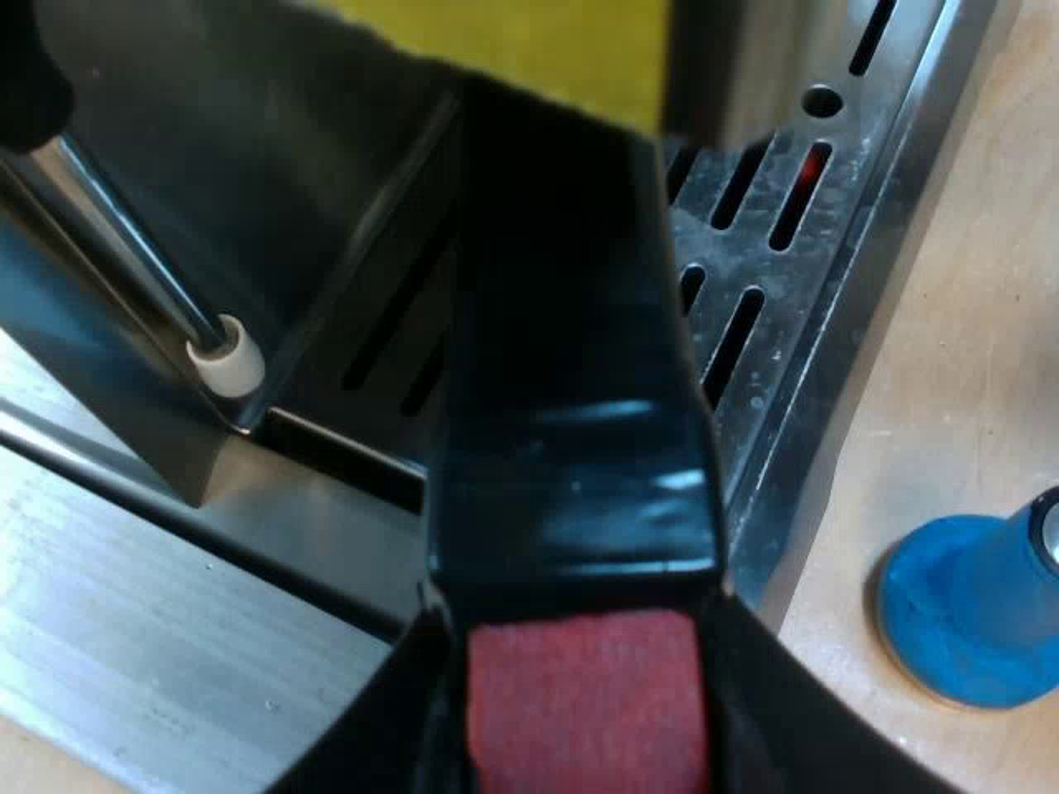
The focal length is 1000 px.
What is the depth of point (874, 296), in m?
0.25
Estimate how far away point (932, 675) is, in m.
0.26
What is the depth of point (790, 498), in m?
0.23
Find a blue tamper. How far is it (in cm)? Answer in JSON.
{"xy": [968, 611], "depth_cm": 24.4}
